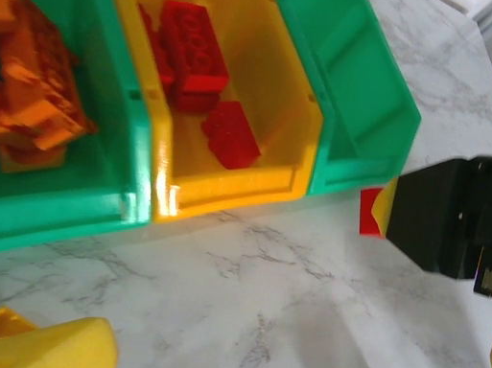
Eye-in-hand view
Input: to point at the yellow-orange bin at column 269, row 84 how must the gripper move in left right and up down
Report lengths in mm.
Output: The end effector points straight at the yellow-orange bin at column 269, row 84 after shifting 29 millimeters to the left and 22 millimeters up.
Input: tool tip to the green bin at column 370, row 111, distance please
Report lengths in mm.
Output: Right now, the green bin at column 370, row 111 is 318 millimeters from the gripper tips.
Input: How far is the yellow-orange bin at column 269, row 84 from where the picture was taken, in mm?
Output: From where the picture was taken, the yellow-orange bin at column 269, row 84 is about 293 millimeters away.
